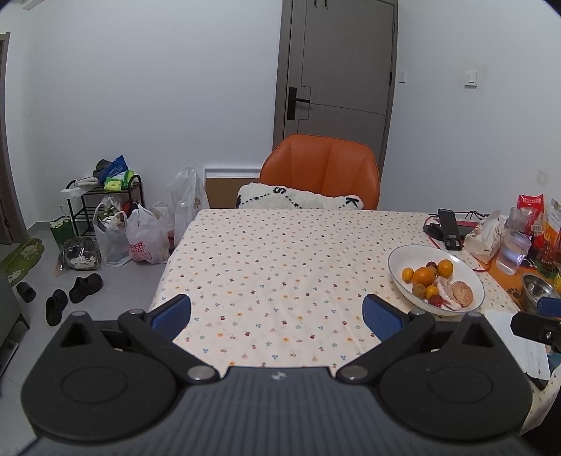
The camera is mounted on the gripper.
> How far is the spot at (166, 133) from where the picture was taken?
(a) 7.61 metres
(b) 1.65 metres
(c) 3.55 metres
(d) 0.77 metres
(b) 1.65 metres
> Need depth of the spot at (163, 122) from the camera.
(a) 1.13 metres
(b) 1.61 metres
(b) 1.61 metres
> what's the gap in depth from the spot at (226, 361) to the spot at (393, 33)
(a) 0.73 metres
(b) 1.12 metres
(b) 1.12 metres
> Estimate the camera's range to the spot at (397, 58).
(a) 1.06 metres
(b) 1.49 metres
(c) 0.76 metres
(b) 1.49 metres
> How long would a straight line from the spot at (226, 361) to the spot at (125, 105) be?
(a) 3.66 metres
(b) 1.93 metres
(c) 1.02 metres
(b) 1.93 metres
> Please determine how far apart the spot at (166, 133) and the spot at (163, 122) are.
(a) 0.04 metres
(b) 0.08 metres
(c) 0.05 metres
(b) 0.08 metres
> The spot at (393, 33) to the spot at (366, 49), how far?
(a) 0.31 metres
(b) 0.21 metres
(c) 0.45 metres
(a) 0.31 metres
